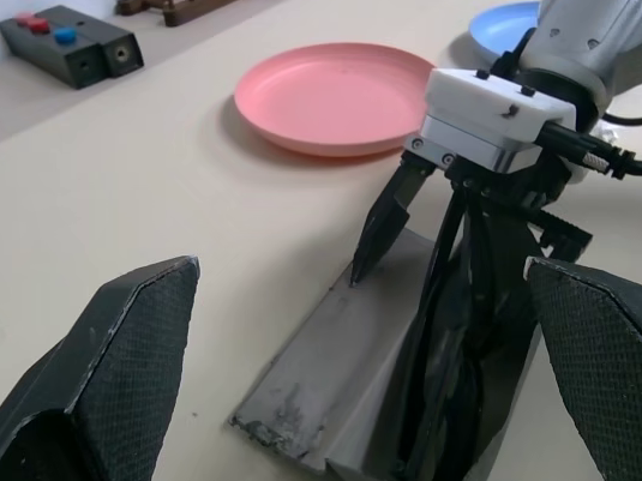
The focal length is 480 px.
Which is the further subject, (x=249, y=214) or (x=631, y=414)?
(x=249, y=214)

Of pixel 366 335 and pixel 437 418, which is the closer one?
pixel 437 418

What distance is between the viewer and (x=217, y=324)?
26.3 cm

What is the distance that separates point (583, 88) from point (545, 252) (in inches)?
3.21

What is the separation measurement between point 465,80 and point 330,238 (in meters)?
0.141

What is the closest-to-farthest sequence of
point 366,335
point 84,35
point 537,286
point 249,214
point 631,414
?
point 631,414
point 537,286
point 366,335
point 249,214
point 84,35

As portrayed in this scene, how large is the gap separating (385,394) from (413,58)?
34.7 centimetres

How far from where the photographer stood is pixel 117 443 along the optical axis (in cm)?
6.5

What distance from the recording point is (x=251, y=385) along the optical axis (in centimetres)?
23.6

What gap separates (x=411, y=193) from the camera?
0.833ft

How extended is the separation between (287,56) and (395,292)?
1.056 ft

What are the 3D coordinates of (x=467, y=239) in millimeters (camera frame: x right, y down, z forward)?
(61, 0, 197)

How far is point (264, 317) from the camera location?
0.871 ft

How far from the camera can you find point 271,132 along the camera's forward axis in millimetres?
368

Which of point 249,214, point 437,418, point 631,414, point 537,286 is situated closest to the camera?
point 631,414

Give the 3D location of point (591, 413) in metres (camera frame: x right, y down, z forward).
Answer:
(0.045, 0.029, 0.078)

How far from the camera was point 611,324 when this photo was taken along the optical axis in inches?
2.87

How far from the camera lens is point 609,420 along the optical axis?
73 mm

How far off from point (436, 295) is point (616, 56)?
0.464 ft

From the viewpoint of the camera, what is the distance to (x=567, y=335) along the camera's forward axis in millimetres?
86

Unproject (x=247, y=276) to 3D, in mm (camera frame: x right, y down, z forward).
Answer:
(-44, 22, 287)

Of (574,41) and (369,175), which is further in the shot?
(369,175)

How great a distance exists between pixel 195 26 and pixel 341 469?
1.967ft
